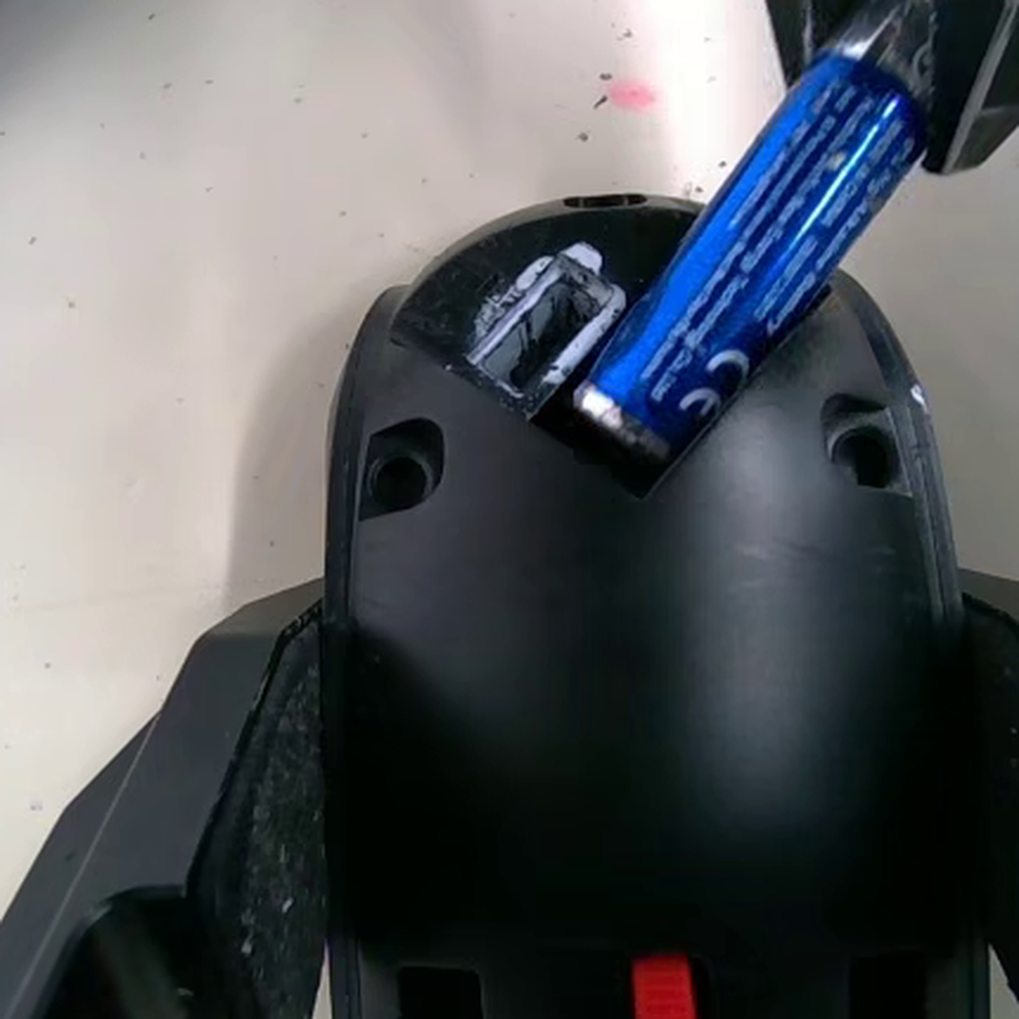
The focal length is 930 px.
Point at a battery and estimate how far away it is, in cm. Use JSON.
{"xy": [844, 141], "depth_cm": 8.1}
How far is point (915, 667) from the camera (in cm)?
7.8
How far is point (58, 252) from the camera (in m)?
0.122
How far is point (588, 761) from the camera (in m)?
0.076
